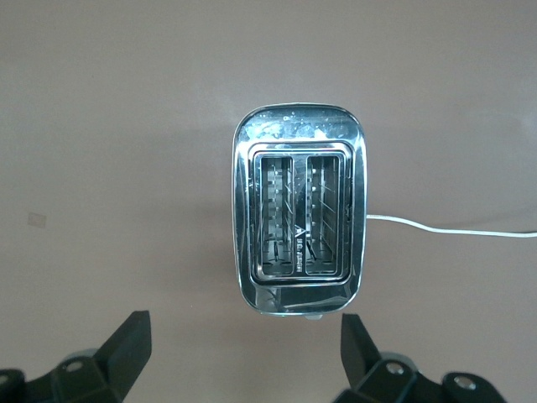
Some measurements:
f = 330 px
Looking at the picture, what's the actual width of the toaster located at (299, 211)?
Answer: 157 mm
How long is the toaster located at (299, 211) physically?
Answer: 250 mm
